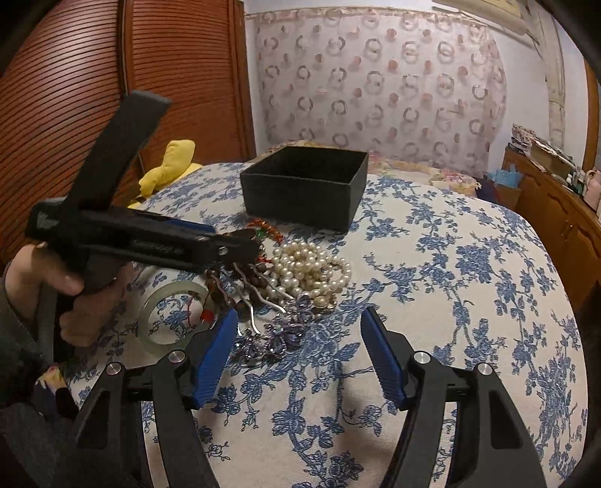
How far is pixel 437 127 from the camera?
1513mm

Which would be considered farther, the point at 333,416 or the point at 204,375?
the point at 333,416

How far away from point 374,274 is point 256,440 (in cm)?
15.8

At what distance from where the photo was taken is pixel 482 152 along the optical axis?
1.416 m

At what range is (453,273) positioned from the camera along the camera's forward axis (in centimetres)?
18.6

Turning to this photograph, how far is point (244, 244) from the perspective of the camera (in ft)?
0.532

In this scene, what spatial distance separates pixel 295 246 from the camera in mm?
203

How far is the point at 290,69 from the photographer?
165.3cm

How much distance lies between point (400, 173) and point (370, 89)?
1.089 meters

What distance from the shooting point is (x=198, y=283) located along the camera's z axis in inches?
7.85

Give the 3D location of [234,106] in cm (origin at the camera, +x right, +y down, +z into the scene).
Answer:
(-38.0, -86.4, 112.5)

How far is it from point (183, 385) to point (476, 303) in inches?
8.55

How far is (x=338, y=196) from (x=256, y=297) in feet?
0.399

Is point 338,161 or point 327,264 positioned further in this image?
point 338,161

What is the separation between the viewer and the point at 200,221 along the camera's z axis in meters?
0.284

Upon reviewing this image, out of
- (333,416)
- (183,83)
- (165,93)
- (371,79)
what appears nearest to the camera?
(333,416)

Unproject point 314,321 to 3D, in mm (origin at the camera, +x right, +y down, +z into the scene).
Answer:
(11, 50, 163)

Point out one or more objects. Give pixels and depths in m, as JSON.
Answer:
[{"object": "purple ornament", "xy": [278, 338], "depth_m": 0.143}]
